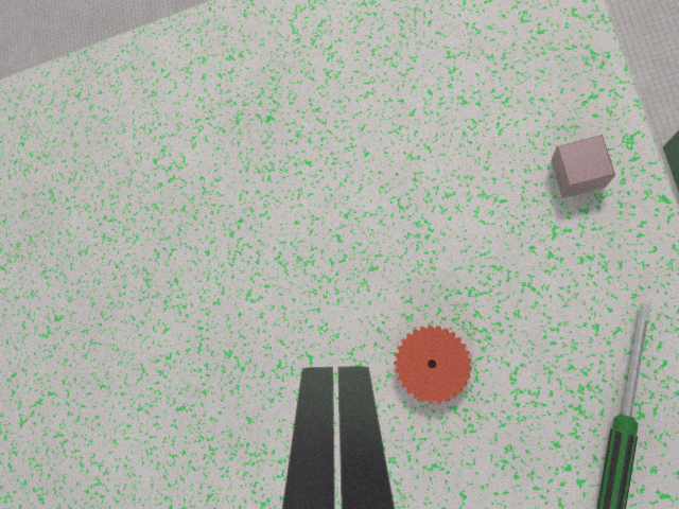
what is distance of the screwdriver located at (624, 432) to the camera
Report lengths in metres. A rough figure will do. Looks like 0.29 metres.
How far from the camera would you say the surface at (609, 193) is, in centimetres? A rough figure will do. Its depth is about 33 centimetres.
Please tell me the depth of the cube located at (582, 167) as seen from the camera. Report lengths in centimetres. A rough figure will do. Roughly 31 centimetres.
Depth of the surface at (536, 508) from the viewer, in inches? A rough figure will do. About 12 inches from the camera.
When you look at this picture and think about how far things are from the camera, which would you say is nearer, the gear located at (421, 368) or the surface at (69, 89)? The gear located at (421, 368) sits closer.
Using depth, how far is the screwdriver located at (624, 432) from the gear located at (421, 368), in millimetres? My estimate is 118 millimetres.
